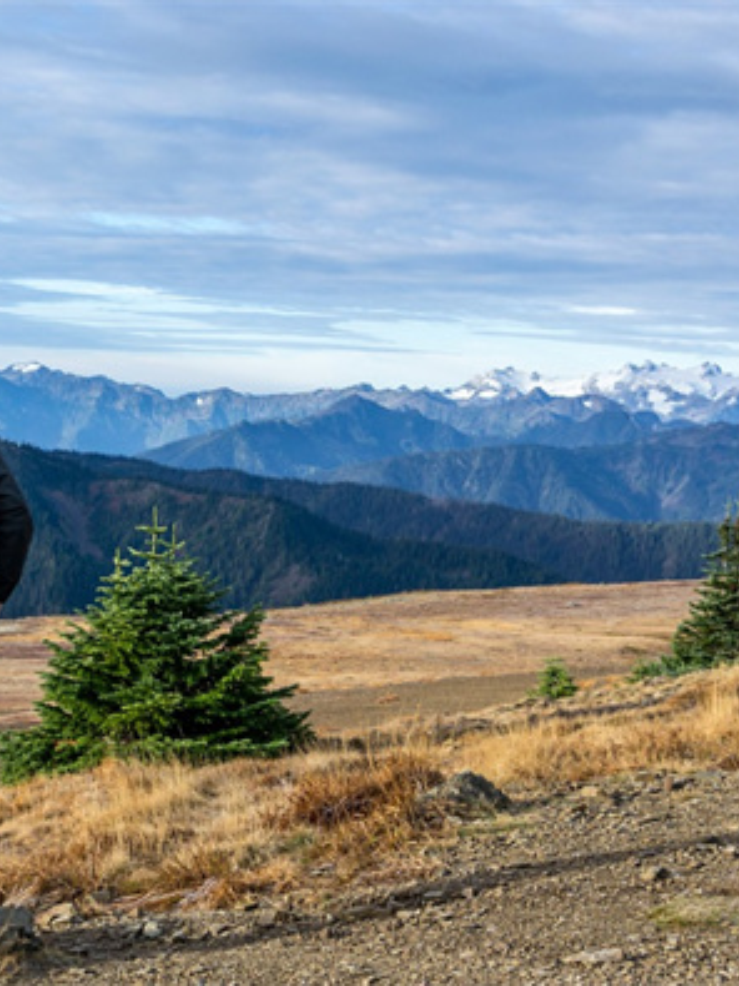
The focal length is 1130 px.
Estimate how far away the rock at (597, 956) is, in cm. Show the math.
Edges: (561, 961), (624, 955)
True span ≈ 32.8 cm
Span in the image = √((624 − 561)² + (961 − 955)²) = 63 px
Depth = focal length × true span / span in the image = 1130 × 32.8 / 63 = 588.3 cm
